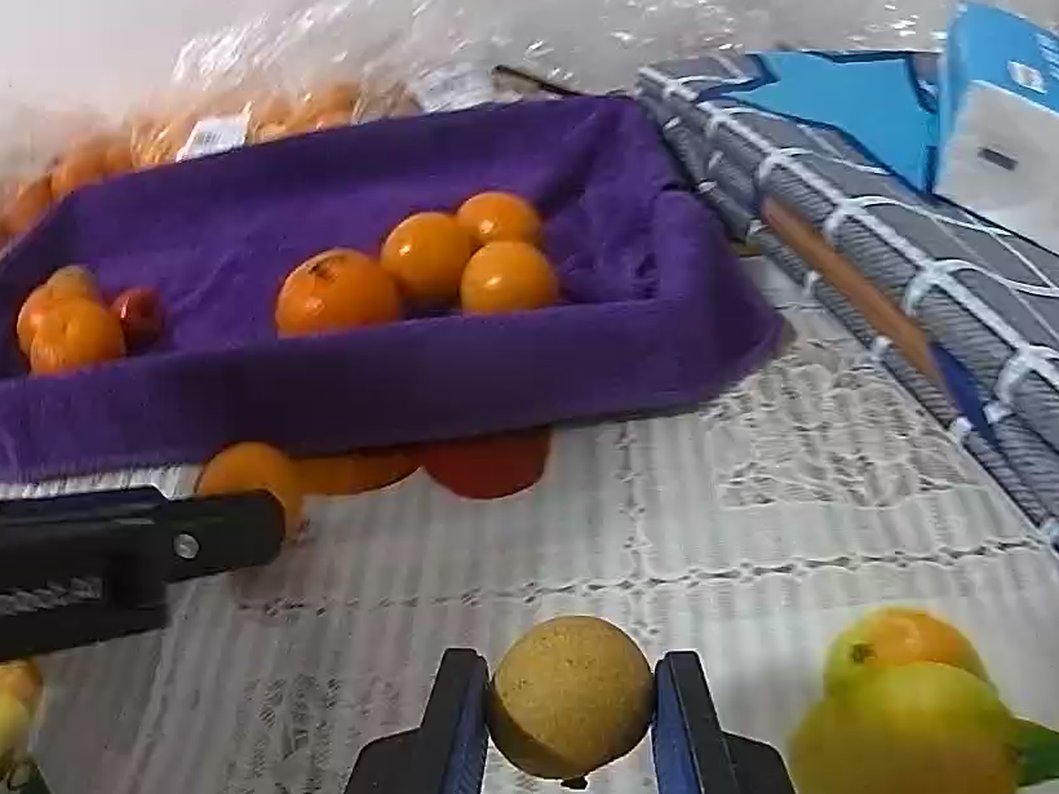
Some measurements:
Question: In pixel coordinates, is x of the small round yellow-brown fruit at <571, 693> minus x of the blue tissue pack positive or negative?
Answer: negative

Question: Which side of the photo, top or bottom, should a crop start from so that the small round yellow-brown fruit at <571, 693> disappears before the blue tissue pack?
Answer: bottom

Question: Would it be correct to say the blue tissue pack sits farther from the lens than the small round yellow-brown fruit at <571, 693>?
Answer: yes

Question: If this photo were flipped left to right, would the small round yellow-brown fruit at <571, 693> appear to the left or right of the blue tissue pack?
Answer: right

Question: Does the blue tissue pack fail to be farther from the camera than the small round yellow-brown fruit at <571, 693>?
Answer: no

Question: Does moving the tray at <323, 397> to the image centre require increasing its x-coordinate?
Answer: yes

